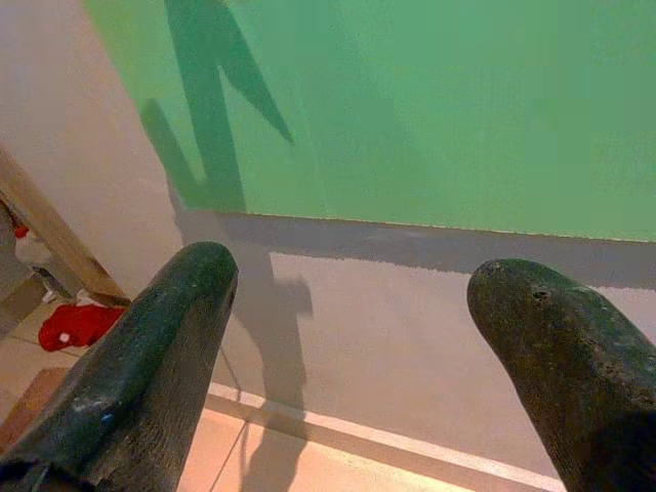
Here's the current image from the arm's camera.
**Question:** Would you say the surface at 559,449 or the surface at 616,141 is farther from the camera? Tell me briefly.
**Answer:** Probably the surface at 616,141.

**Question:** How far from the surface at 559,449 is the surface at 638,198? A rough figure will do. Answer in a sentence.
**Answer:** My estimate is 254 mm.

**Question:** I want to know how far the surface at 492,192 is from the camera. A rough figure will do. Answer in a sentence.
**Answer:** It's 295 mm away.

